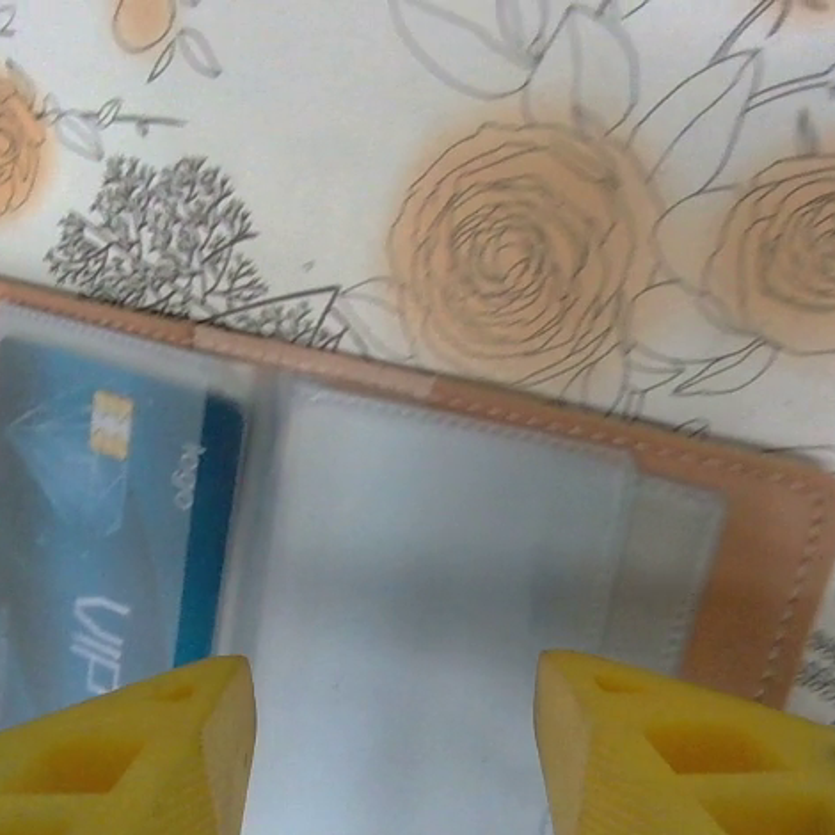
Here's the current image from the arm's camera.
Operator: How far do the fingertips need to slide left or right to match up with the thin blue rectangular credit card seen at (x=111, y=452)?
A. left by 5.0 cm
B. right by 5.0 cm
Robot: A.
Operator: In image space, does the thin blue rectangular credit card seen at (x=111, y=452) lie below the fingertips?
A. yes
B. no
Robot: B.
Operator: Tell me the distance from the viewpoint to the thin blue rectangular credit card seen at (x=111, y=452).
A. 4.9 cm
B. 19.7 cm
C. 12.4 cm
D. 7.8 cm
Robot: C.
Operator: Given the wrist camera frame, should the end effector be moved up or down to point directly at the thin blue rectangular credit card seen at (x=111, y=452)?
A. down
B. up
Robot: B.
